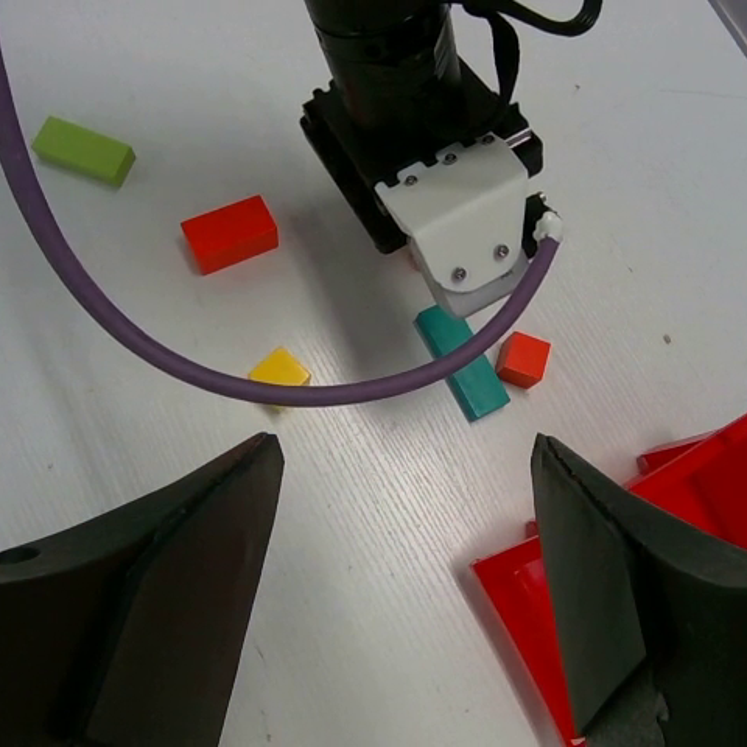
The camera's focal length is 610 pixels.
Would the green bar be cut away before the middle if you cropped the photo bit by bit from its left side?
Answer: Yes
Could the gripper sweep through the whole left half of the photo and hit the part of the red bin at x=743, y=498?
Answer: No
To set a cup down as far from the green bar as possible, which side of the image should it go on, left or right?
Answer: Right
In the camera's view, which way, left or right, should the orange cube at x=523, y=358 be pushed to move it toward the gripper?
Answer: Left
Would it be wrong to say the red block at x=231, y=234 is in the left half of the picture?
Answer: No
